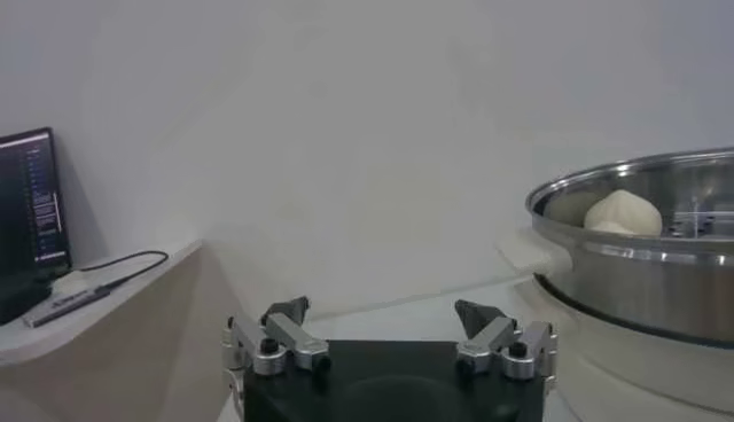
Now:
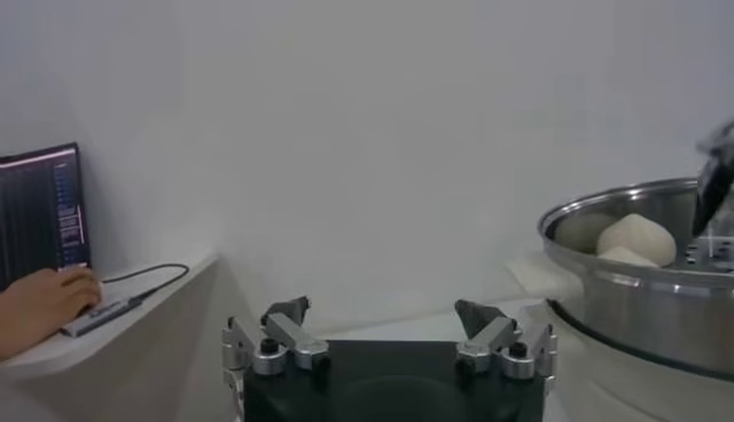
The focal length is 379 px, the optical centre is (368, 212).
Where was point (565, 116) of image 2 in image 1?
[553, 95]
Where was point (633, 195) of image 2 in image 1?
[621, 171]
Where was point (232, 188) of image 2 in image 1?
[214, 172]
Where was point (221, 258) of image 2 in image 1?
[205, 245]
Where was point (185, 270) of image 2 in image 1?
[164, 257]
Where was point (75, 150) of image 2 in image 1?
[48, 135]
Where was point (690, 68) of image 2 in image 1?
[677, 45]
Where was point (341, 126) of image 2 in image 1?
[325, 107]
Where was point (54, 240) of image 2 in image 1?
[29, 228]
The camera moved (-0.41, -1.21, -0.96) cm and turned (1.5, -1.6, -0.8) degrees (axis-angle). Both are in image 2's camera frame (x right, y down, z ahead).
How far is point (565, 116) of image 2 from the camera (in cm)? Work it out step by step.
In image 1: (553, 95)
Lens distortion: small
Without the rotation = (553, 95) rotated by (-1.5, 1.6, 0.8) degrees = (566, 107)
Disparity in y = 107 - 116 = -9 px, too small to triangulate
Depth by eye ≈ 61.4 cm
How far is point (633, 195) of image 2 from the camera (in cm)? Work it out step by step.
In image 1: (621, 171)
Lens distortion: small
Without the rotation = (621, 171) rotated by (-1.5, 1.6, 0.8) degrees = (636, 184)
Disparity in y = 184 - 195 = -11 px
Pixels from centre = 184 - 212 = -28 px
Depth = (focal length · move down - pixels from centre · move ahead) / disparity = (379 · (-1.21) - (-28) · (-0.96)) / (-11) = (-458.59 - 26.88) / (-11) = -485.47 / (-11) = 44.1 cm
